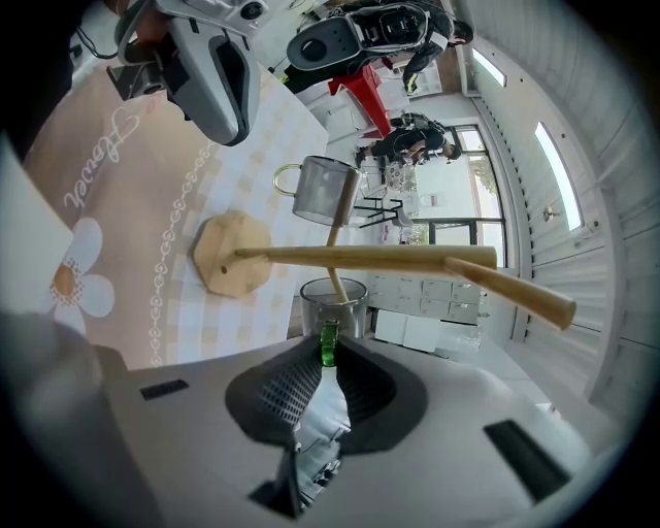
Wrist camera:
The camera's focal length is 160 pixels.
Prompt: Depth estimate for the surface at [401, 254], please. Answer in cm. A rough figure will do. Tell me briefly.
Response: Depth: 10 centimeters.

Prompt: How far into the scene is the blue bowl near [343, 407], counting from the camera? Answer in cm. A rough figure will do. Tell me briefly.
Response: I don't see the blue bowl anywhere in the frame.

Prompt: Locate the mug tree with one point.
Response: [392, 259]

